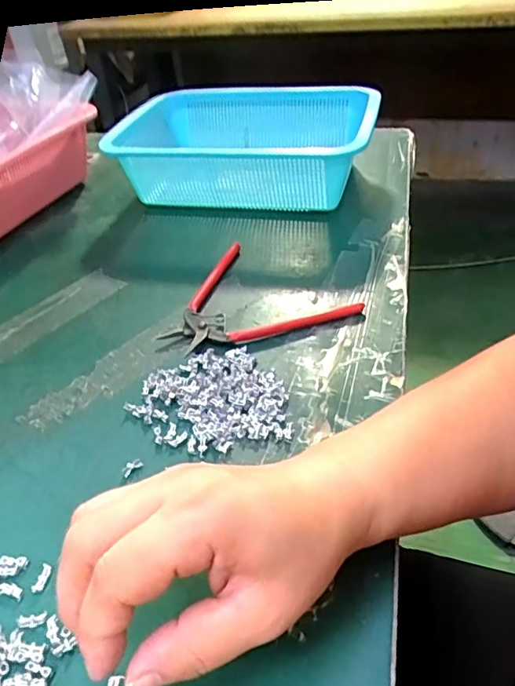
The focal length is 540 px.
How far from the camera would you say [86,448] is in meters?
0.33

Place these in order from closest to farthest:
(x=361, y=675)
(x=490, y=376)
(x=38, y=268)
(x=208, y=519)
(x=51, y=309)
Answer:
(x=208, y=519)
(x=361, y=675)
(x=490, y=376)
(x=51, y=309)
(x=38, y=268)

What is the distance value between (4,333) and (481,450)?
35.9 cm

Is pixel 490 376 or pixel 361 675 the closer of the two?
pixel 361 675

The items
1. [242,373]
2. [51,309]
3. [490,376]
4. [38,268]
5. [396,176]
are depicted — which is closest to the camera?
[490,376]

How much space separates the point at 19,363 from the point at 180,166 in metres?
0.25

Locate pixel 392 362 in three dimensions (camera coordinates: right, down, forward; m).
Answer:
(0.092, 0.013, 0.369)

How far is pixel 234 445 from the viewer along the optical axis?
0.32 metres

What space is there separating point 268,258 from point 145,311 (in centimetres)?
12.2

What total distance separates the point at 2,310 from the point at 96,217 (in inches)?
6.48

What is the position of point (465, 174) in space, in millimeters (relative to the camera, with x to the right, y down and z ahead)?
(931, -752, 2423)

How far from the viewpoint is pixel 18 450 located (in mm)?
339

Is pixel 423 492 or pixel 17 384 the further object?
pixel 17 384

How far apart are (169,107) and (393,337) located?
40.2 centimetres

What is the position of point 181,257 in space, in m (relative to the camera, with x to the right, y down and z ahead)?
(-0.070, -0.078, 0.499)

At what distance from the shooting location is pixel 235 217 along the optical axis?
21.34 inches

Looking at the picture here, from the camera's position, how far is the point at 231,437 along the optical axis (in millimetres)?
327

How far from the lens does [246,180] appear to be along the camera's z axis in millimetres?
519

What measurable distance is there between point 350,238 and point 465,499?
0.29 m

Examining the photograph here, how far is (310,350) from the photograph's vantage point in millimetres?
385

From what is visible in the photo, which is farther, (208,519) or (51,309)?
(51,309)

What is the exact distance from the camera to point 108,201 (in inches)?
23.38

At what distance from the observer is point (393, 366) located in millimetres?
366
